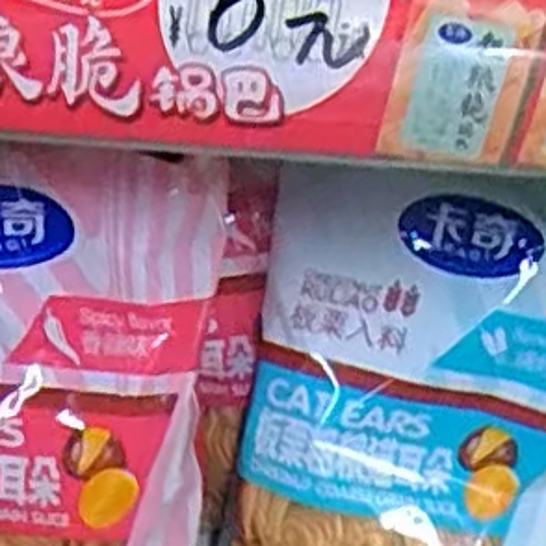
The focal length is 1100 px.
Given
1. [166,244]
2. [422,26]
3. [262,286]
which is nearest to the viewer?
[422,26]

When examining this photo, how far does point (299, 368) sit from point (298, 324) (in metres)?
0.017

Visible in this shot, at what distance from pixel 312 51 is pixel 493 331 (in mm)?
148

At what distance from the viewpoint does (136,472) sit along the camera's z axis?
1.257 feet

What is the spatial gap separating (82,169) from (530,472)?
20.1 cm

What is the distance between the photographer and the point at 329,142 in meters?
0.298

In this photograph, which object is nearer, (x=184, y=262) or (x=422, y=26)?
(x=422, y=26)

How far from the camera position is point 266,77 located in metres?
0.293

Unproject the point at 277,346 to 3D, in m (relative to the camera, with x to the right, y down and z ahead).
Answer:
(0.002, 0.028, 0.421)

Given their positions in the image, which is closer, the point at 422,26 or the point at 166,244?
the point at 422,26

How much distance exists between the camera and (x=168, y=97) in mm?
295

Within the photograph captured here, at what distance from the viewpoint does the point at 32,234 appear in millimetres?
379

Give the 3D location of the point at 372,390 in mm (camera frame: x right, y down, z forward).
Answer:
(36, 43, 405)

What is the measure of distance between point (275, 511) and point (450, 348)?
9.2cm

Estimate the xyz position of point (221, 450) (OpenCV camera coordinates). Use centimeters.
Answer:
(-2.1, 7.4, 45.4)

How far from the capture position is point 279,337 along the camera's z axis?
1.379ft

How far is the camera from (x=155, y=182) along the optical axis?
0.374 metres

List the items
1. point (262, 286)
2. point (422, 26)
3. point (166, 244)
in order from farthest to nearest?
point (262, 286) > point (166, 244) > point (422, 26)

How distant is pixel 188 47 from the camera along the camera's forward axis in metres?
0.291

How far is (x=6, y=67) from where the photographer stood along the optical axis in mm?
298

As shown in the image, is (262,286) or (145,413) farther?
(262,286)

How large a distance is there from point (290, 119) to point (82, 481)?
15.9 cm

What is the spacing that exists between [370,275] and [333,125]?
12.4cm
